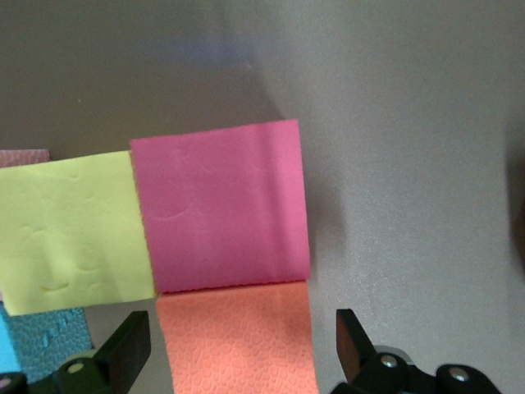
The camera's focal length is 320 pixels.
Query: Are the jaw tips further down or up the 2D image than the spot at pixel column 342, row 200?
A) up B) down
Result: B
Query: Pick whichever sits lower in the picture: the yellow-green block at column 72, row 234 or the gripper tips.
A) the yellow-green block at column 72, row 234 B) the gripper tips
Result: B
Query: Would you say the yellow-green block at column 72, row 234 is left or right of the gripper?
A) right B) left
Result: B
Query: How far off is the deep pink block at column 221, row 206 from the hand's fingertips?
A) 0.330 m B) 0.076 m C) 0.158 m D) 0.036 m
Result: B
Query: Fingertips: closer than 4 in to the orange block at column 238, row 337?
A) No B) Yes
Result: B
